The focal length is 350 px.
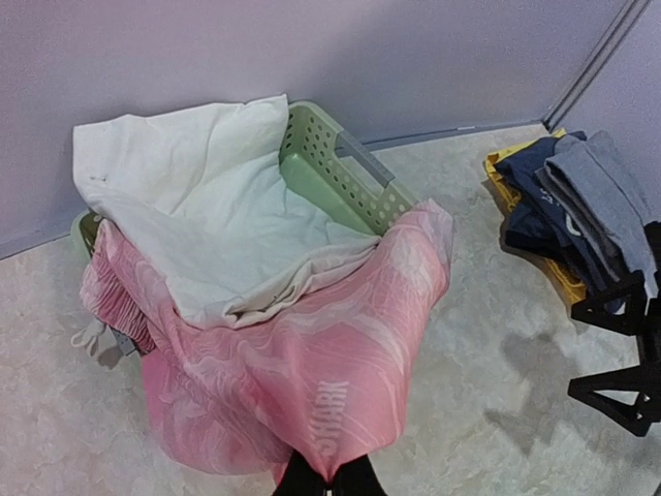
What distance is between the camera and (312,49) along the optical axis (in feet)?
1.054

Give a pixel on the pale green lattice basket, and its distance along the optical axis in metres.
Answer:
(341, 171), 0.395 metres

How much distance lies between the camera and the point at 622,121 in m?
0.502

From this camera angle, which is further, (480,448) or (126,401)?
(480,448)

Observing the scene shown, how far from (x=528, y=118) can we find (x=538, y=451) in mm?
621

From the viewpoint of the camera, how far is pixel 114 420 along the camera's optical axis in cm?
26.8

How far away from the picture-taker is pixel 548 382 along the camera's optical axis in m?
0.361

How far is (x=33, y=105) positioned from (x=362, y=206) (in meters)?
0.361

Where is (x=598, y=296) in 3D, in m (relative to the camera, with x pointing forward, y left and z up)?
(0.253, -0.247, -0.049)

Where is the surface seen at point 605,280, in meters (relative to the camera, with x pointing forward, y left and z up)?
(0.349, -0.353, -0.048)

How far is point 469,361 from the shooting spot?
1.182 ft

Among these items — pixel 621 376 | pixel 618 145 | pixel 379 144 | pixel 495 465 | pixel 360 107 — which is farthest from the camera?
pixel 618 145

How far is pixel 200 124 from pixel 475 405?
41.2cm

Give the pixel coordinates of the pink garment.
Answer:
(310,352)

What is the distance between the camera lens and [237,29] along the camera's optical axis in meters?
0.268

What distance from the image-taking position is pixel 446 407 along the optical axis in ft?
1.087

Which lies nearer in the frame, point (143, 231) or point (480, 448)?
point (143, 231)

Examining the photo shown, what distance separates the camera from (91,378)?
0.919 ft

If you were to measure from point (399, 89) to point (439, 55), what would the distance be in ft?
0.233

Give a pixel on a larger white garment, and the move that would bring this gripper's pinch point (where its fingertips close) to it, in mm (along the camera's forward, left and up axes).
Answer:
(217,217), offset (263, 116, 79)
